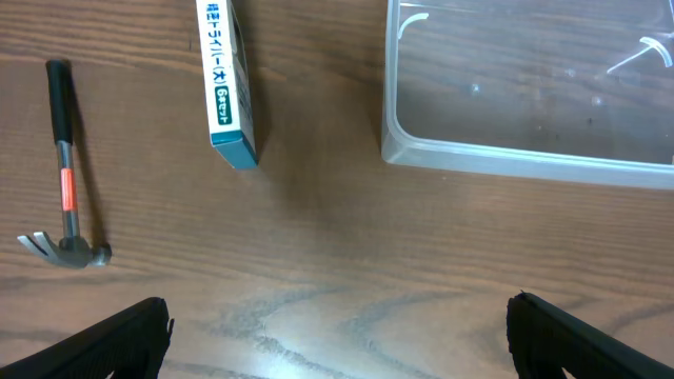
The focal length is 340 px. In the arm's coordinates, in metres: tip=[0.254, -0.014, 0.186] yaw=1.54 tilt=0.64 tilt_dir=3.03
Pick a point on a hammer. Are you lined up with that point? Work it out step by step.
Hammer: pixel (74, 256)
Going straight down, the gripper lands at: (324, 272)
Offset right in the picture: about -0.184 m
Offset up in the picture: about 0.011 m
Picture right, in the arm's axes = (cos(yaw), sin(yaw)) = (cos(1.54), sin(1.54)) = (0.031, 1.000)
Picture up, in the arm's axes = (-sin(yaw), cos(yaw)) = (-1.000, 0.031)
Move = offset right * picture right + offset up * picture up = -0.184 * (0.031, 1.000) + 0.011 * (-1.000, 0.031) = (-0.017, -0.184) m
Target = tip + move = (0.254, -0.014) + (-0.017, -0.184) = (0.237, -0.198) m
Length of the move = sqrt((-0.017)^2 + (-0.184)^2) = 0.185 m
Lined up (within 0.02 m)? 0.185 >= 0.02, so no
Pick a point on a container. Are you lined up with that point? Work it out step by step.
Container: pixel (530, 84)
Going straight down, the gripper lands at: (324, 272)
Offset right in the picture: about 0.195 m
Offset up in the picture: about 0.177 m
Picture right, in the arm's axes = (cos(yaw), sin(yaw)) = (cos(1.54), sin(1.54)) = (0.031, 1.000)
Picture up, in the arm's axes = (-sin(yaw), cos(yaw)) = (-1.000, 0.031)
Move = offset right * picture right + offset up * picture up = 0.195 * (0.031, 1.000) + 0.177 * (-1.000, 0.031) = (-0.171, 0.200) m
Target = tip + move = (0.254, -0.014) + (-0.171, 0.200) = (0.083, 0.186) m
Length of the move = sqrt((-0.171)^2 + 0.200^2) = 0.263 m
Lined up (within 0.02 m)? 0.263 >= 0.02, so no
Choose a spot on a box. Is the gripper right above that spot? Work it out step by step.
Box: pixel (223, 54)
Going straight down, the gripper lands at: (324, 272)
Offset right in the picture: about -0.074 m
Offset up in the picture: about 0.150 m
Picture right, in the arm's axes = (cos(yaw), sin(yaw)) = (cos(1.54), sin(1.54)) = (0.031, 1.000)
Picture up, in the arm's axes = (-sin(yaw), cos(yaw)) = (-1.000, 0.031)
Move = offset right * picture right + offset up * picture up = -0.074 * (0.031, 1.000) + 0.150 * (-1.000, 0.031) = (-0.152, -0.069) m
Target = tip + move = (0.254, -0.014) + (-0.152, -0.069) = (0.102, -0.083) m
Length of the move = sqrt((-0.152)^2 + (-0.069)^2) = 0.167 m
Lined up (within 0.02 m)? 0.167 >= 0.02, so no
